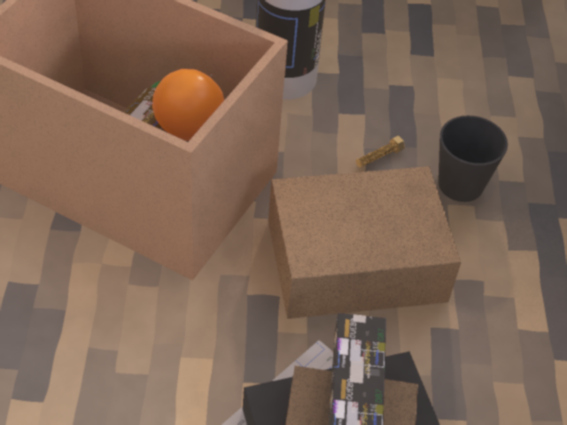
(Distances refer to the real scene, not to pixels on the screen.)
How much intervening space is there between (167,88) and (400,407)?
425 mm

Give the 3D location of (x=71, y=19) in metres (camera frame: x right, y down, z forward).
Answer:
(-0.264, -0.240, 1.297)

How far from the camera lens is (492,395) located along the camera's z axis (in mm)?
1144

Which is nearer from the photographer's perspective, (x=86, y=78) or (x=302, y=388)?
(x=302, y=388)

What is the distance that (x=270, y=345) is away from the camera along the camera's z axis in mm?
1167

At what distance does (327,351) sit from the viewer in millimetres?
1152

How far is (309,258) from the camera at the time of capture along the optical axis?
114.9cm

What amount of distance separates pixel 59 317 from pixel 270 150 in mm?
321

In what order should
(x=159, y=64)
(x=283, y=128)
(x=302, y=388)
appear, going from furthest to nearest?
1. (x=283, y=128)
2. (x=159, y=64)
3. (x=302, y=388)

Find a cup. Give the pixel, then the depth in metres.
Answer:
(472, 148), 1.328 metres

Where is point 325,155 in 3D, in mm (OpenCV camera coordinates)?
(55, -74, 1356)

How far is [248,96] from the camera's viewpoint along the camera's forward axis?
1127 mm

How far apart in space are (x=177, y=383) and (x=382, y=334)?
246 millimetres

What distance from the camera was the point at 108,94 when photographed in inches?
54.47

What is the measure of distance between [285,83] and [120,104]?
0.221 metres

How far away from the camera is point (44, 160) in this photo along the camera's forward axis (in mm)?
1201

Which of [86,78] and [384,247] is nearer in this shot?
[384,247]

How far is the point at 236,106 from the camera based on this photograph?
1.108m

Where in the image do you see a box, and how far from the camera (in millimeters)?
(361,242), 1168 millimeters
